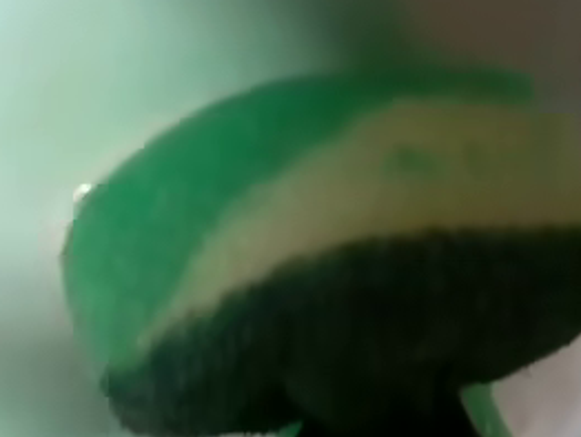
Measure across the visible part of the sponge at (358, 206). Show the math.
Physical size ≈ 4.0 cm
Opposite edges: (309, 417), (390, 69)
Apparent size = sqrt((390 - 309)^2 + (417 - 69)^2) = 357 px
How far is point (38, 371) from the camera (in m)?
0.08
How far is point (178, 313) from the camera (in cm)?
7.4
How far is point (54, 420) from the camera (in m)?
0.09
